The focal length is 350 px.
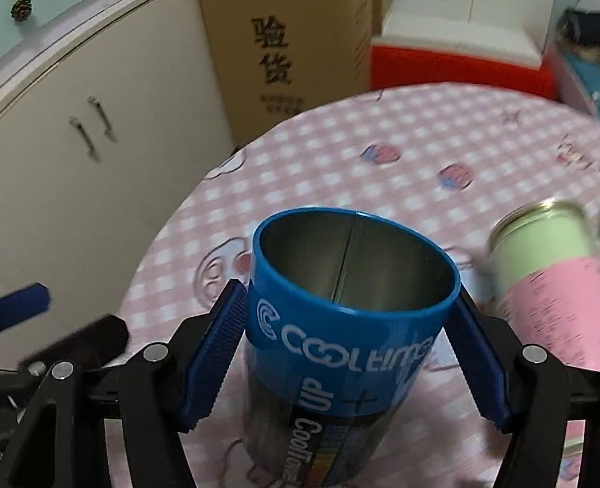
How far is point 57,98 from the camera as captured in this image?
0.527 metres

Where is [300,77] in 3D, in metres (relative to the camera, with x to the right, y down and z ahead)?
(-0.007, -0.481, 0.929)

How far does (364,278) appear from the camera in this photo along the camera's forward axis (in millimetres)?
127

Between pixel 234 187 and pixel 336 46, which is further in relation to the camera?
pixel 336 46

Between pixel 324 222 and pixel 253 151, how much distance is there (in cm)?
20.4

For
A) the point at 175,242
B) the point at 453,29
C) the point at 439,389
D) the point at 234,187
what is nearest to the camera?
the point at 439,389

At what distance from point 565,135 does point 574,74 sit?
101.9cm

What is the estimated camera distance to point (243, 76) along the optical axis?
0.987 metres

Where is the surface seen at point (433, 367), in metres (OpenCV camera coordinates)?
(0.074, 0.074, 0.181)

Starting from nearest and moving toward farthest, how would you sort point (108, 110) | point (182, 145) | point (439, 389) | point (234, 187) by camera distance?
1. point (439, 389)
2. point (234, 187)
3. point (108, 110)
4. point (182, 145)

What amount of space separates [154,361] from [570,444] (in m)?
0.152

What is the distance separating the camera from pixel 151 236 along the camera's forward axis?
0.940 m

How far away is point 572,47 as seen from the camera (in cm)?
85.6

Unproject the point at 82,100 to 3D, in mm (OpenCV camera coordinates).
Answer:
(-482, -282, 591)

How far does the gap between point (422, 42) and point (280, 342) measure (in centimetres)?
131.7

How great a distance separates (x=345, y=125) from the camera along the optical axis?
12.31 inches

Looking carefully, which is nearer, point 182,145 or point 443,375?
point 443,375

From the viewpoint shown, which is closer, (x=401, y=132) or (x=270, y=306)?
(x=270, y=306)

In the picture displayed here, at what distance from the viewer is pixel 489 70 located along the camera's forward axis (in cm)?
99.2

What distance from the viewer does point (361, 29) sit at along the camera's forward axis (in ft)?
2.885

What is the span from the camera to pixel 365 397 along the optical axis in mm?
94

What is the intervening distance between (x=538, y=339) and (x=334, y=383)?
0.104 m

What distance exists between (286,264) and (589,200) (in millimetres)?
272
